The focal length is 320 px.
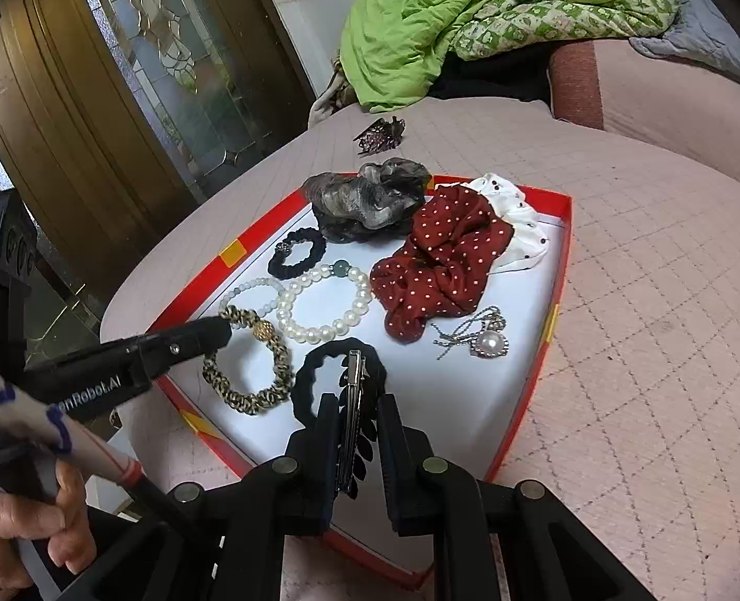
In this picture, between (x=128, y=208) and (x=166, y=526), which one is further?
(x=128, y=208)

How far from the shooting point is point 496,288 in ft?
0.621

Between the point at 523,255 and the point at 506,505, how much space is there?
6.37 inches

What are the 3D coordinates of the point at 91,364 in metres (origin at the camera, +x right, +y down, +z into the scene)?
(-0.097, 0.021, 0.078)

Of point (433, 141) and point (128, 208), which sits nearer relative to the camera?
point (433, 141)

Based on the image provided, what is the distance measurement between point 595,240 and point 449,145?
10.12 inches

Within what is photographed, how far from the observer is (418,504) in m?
0.064

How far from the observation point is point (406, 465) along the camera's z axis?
0.076m

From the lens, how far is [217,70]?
736mm

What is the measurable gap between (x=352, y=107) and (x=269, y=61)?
50.3 centimetres

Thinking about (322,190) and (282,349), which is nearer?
(282,349)

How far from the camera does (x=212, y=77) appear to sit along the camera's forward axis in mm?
736

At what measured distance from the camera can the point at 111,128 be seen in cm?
55.9

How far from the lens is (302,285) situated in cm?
23.7

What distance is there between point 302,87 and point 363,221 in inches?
43.22

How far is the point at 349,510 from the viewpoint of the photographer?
120 millimetres

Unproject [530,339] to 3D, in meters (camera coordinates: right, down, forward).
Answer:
(0.088, 0.020, 0.158)
